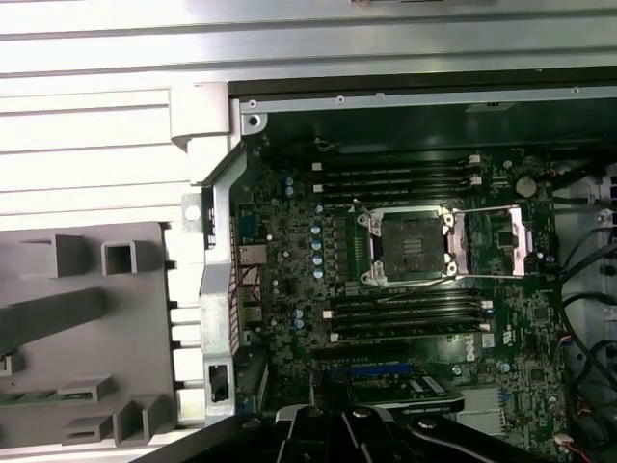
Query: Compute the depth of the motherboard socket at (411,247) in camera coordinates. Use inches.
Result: 14.3 inches.
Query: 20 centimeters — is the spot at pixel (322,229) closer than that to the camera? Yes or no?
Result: No.
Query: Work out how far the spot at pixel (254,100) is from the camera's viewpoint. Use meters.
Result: 0.215 meters.
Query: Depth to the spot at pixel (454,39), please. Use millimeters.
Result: 389 millimeters.
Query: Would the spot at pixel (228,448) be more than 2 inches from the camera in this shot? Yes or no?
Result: Yes.
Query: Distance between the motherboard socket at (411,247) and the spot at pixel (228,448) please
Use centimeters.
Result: 30.0 centimeters.
